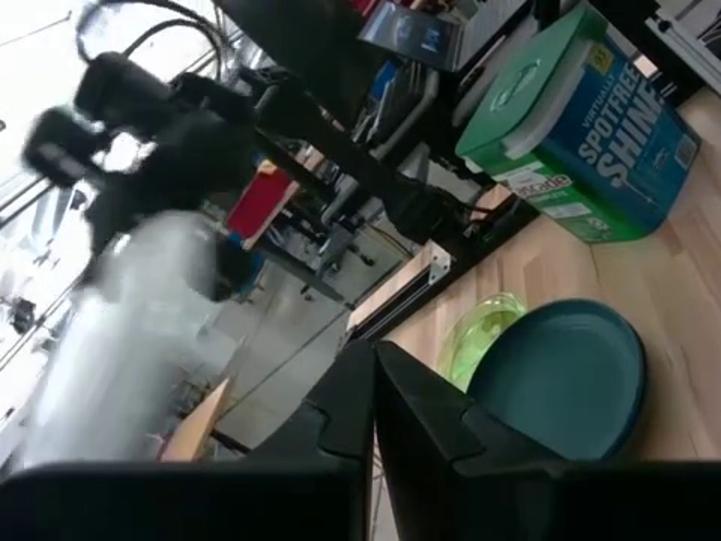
**Find the distance between pixel (125,262) and the camera. A rough figure will do.**
32 cm

**Estimate the distance from the camera to pixel (21,326). A rough figure will do.**
389 cm

**Camera-wise, pixel (391,400) or pixel (546,296), which is closer?**
pixel (391,400)

**Estimate depth: pixel (328,242). A rough figure will do.**
393 cm

**how far away is pixel (439,68) from the camera in this shot
A rough figure will do.**
115 cm

**For this image, determine the depth of pixel (568,113). A rough figure will do.**
46 cm

**Using depth, how far is pixel (546,296) from pixel (568,113)? A rough figure will do.**
22 cm

**how far pixel (328,242) from pixel (125,262)
A rough figure will do.**
362 cm

